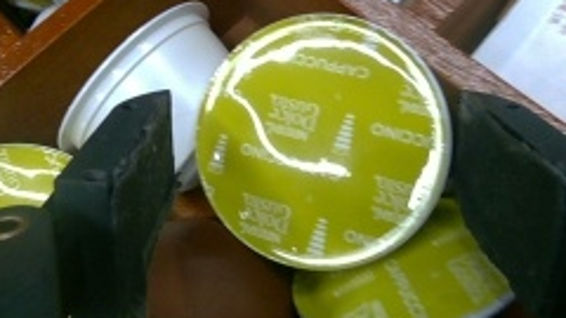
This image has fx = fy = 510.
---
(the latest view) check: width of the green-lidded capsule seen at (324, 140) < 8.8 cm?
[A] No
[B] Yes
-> B
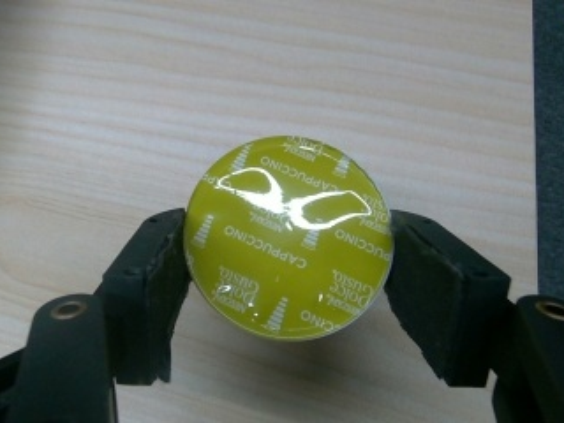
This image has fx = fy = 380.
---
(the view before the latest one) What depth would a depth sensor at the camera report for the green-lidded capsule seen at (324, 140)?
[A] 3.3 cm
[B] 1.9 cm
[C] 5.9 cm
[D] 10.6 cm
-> D
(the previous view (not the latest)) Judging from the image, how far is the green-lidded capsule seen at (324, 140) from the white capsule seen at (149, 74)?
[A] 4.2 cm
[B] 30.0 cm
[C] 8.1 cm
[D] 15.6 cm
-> A
